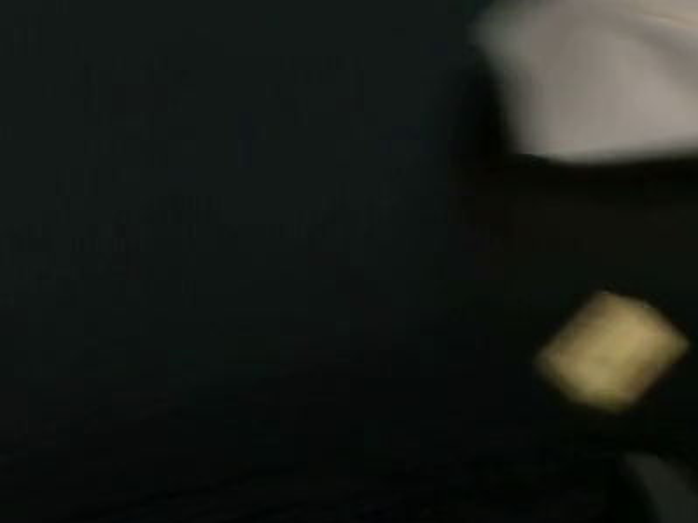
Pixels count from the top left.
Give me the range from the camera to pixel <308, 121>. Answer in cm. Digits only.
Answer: 41.6
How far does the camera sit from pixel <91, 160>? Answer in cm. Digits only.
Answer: 39.5
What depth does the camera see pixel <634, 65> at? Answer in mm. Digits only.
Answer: 395
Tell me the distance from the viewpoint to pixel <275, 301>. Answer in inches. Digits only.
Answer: 15.1
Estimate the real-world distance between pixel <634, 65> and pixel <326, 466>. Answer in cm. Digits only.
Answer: 18.3
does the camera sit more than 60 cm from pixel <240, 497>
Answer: no
